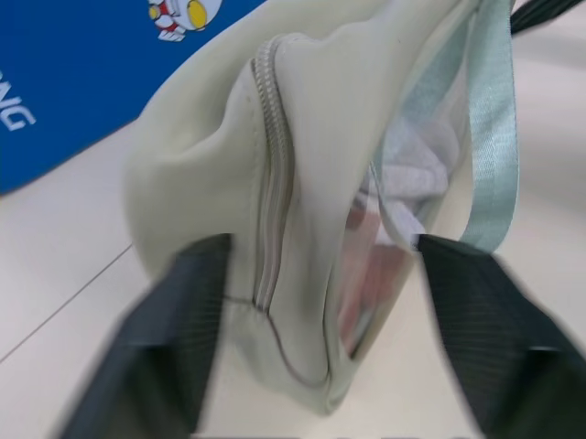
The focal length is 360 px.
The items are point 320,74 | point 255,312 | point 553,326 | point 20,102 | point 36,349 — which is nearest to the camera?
point 553,326

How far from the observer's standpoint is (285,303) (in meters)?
0.113

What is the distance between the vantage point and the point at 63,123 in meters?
0.278

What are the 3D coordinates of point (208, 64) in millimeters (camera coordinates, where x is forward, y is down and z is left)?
(101, -44, 24)

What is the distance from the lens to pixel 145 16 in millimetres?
288

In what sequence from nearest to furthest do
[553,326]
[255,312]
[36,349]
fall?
[553,326] → [255,312] → [36,349]

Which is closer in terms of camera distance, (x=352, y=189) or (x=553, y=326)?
(x=553, y=326)

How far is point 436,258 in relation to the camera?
0.092 m

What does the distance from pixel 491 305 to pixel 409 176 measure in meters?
0.153

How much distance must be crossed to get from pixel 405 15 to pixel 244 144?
6.2 cm

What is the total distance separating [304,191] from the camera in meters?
0.096

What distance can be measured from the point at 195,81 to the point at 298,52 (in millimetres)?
30

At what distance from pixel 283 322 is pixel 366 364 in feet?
0.269

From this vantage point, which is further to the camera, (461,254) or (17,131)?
(17,131)

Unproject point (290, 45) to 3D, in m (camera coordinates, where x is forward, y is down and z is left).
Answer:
(0.089, -0.044, 0.000)

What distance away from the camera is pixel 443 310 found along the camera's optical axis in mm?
86

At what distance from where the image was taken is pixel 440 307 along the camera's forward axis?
3.47 inches

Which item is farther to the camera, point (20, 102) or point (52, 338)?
point (20, 102)

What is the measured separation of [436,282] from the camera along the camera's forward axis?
9.1cm

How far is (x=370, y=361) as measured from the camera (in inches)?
7.03

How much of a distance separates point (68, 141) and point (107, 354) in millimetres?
282

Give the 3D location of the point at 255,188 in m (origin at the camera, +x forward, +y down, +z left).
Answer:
(0.098, -0.009, 0.010)
